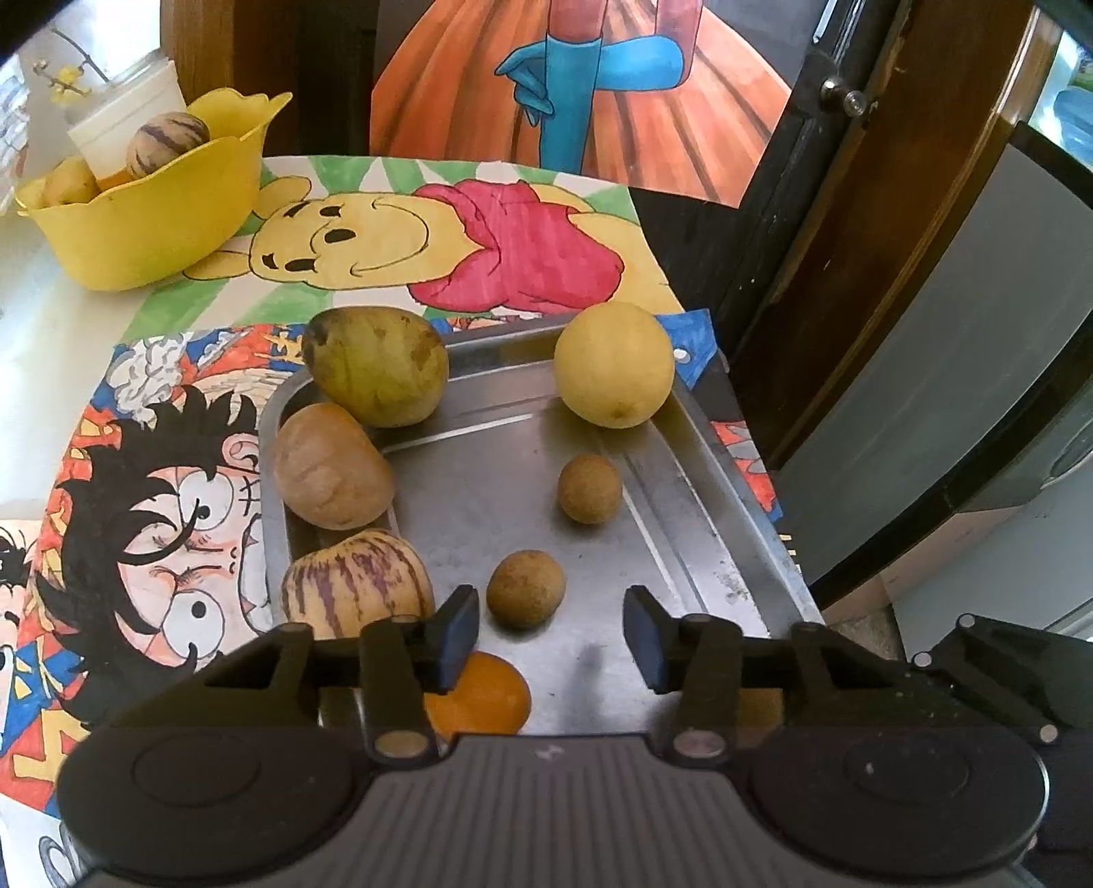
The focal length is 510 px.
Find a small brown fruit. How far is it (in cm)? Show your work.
Position in the image: (525, 590)
Edges: (496, 618), (554, 560)
Size in pixels = √((554 − 496)² + (618 − 560)²) = 82 px
Actual size ≈ 3.0 cm
Depth = focal length × actual size ÷ size in pixels = 510 × 3.0 ÷ 82 = 18.7 cm
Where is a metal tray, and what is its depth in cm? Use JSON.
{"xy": [476, 473], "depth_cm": 22.0}
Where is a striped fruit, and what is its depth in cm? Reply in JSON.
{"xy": [369, 578], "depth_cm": 13.8}
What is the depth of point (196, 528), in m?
0.18
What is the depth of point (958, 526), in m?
0.54
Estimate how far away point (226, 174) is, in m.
0.22
